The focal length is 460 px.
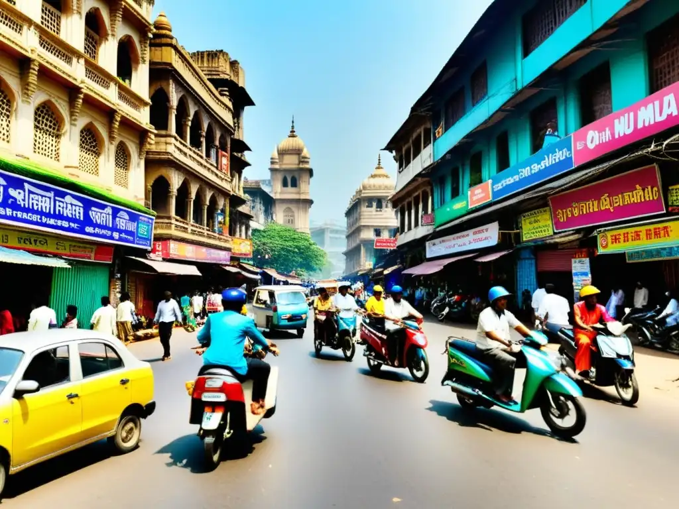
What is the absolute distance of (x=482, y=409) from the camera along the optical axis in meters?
5.77

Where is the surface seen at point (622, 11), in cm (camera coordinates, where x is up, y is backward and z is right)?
(564, -1063, 656)

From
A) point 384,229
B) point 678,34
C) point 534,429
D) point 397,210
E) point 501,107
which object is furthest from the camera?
point 384,229

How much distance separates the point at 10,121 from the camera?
11.0m

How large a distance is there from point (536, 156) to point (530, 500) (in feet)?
42.6

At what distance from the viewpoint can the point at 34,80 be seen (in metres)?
11.4

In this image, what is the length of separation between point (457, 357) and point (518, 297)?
12.5 m

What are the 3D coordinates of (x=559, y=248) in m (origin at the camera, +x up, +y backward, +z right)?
(0.20, -14.36, 6.88)

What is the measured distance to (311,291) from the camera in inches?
1454

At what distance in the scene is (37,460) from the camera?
11.5 feet

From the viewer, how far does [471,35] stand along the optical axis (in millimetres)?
18406

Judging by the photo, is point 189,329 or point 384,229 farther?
point 384,229

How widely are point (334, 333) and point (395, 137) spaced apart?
25.1 metres

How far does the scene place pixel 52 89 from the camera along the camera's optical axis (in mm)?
12352

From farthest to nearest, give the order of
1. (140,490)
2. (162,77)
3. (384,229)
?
(384,229) → (162,77) → (140,490)

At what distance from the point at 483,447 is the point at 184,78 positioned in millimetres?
20797

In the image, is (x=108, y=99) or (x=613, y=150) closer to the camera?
(x=613, y=150)

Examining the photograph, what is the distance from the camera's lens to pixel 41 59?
11.5m

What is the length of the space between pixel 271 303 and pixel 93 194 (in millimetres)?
6130

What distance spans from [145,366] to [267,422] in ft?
4.89

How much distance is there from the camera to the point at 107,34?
1478 centimetres

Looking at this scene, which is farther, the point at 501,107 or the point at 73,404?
the point at 501,107

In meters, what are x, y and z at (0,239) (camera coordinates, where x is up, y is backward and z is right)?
(0.33, -10.02, -7.41)
